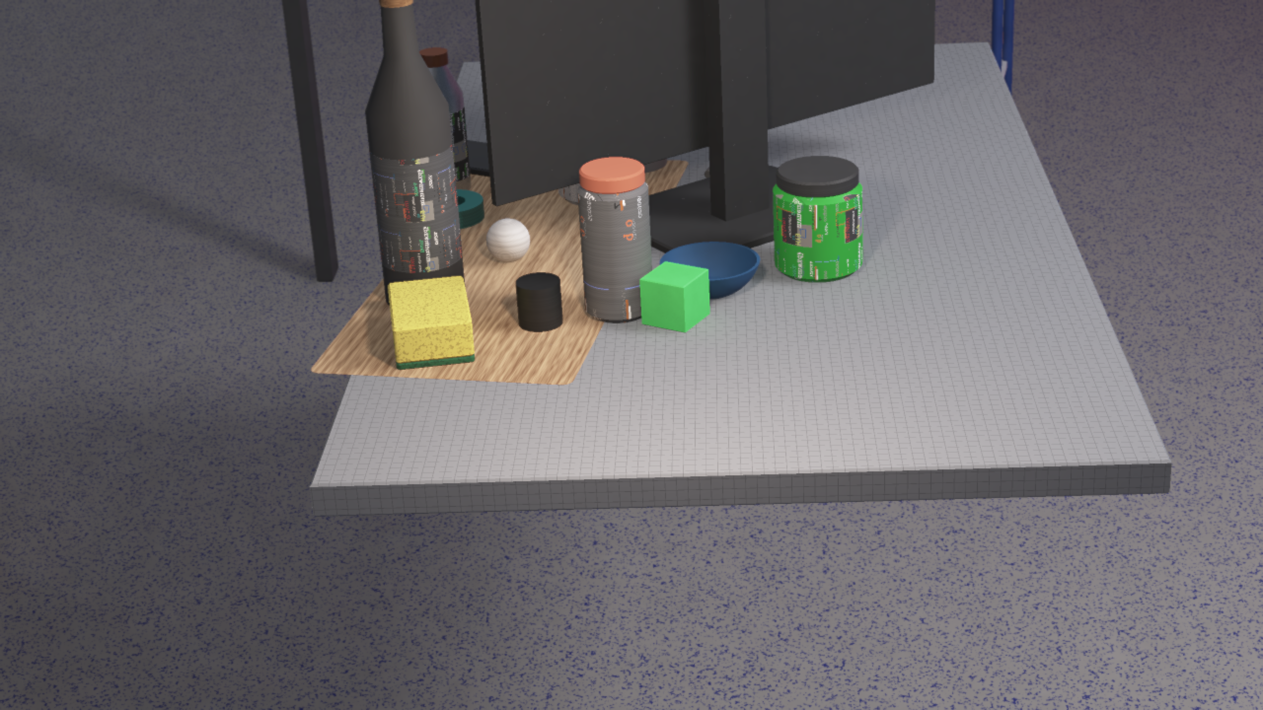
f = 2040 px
the cube at (x=675, y=297) z distance from camera ... 6.0 feet
spatial distance the cube at (x=675, y=297) to the monitor at (x=683, y=92) ... 0.9 feet
the bowl at (x=719, y=263) depth from viewpoint ... 6.3 feet
pixel (x=631, y=248) distance to camera ... 6.0 feet
lens-to-monitor at (x=683, y=92) distance ... 6.5 feet
depth at the bottle at (x=411, y=160) ... 6.0 feet
viewer distance to pixel (x=1101, y=324) ... 5.9 feet
